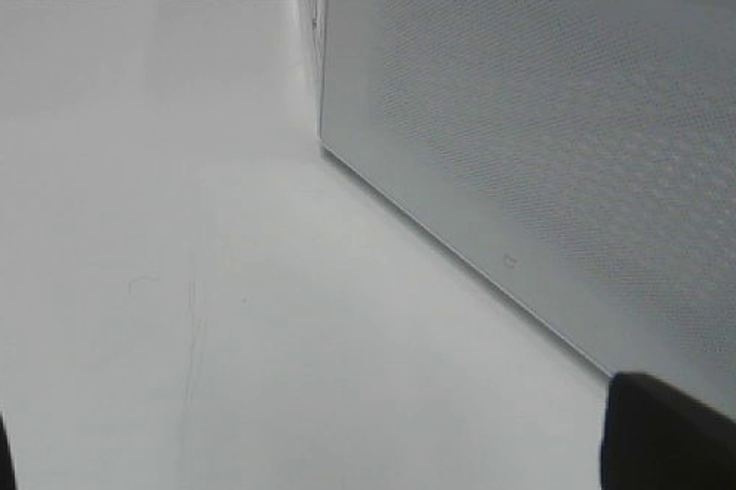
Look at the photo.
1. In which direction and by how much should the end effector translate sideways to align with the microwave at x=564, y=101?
It comes to 5.0 inches to the right.
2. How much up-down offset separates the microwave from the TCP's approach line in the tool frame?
Shift 0.7 inches up to line up.
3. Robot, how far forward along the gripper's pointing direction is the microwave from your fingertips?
10.2 inches in the pointing direction.
